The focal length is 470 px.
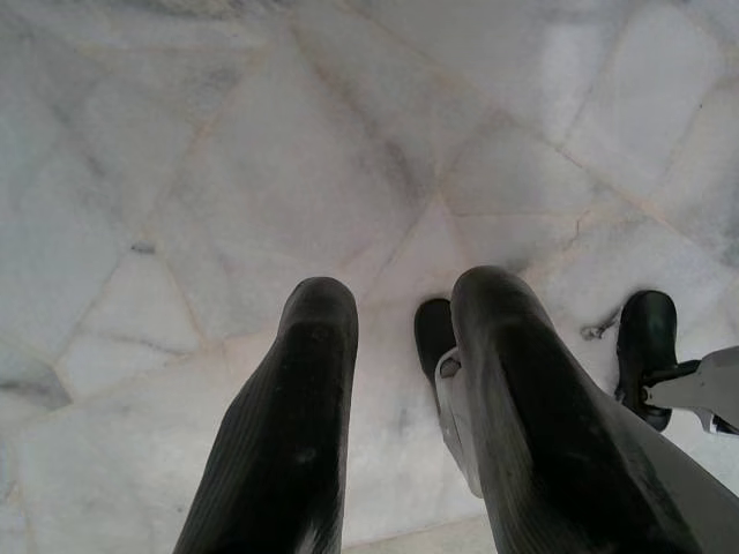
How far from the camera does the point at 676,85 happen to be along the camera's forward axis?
2.168 feet

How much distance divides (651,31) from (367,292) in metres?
0.547

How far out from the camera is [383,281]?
0.650 metres

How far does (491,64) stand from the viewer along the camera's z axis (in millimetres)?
655

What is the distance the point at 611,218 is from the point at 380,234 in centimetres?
32.6

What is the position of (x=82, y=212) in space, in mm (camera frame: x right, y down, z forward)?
(-400, -83, 647)

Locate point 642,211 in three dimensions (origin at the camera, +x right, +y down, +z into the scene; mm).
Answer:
(382, -87, 657)

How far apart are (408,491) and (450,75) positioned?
586 millimetres

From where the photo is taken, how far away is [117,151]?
0.647m

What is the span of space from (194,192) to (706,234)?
721 millimetres

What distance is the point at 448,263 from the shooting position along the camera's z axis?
651mm

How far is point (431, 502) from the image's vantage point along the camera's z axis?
659mm

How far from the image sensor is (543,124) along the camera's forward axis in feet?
2.152

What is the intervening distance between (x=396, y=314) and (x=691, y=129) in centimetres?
49.3

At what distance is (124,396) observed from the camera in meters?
0.652

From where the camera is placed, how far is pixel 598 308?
65.5cm

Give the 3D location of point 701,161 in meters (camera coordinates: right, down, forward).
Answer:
(0.468, -0.159, 0.660)

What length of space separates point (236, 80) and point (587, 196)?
515 millimetres
